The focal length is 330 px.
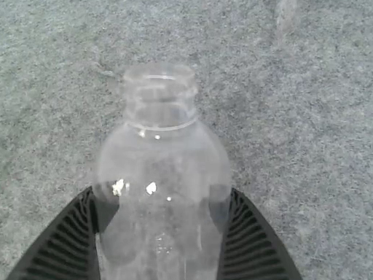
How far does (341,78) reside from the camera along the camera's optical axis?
0.888 ft

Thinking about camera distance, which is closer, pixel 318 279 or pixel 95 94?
pixel 318 279

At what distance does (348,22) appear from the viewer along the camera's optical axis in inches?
11.74

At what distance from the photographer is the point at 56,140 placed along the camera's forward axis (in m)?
0.269

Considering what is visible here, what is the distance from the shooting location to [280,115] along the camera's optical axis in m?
0.261

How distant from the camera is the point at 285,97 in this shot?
26.8 centimetres

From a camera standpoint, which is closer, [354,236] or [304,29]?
[354,236]

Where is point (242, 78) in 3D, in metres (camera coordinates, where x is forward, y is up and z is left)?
(0.281, 0.053, -0.048)

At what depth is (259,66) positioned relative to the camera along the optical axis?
28.6 cm

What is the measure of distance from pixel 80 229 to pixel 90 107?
188 mm

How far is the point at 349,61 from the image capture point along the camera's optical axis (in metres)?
0.278

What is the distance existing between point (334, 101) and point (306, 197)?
8.5cm

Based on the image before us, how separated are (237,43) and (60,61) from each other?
0.168m

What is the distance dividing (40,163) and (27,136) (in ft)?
0.101

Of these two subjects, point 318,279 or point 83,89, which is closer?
point 318,279

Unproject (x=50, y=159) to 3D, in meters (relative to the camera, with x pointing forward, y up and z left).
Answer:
(0.261, -0.015, 0.109)

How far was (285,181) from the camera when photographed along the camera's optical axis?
235mm

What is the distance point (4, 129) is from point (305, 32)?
10.96 inches

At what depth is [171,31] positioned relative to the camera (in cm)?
31.6

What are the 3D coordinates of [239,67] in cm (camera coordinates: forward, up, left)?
(28.7, 6.3, -4.7)

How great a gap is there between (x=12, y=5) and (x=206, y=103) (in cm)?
25.9
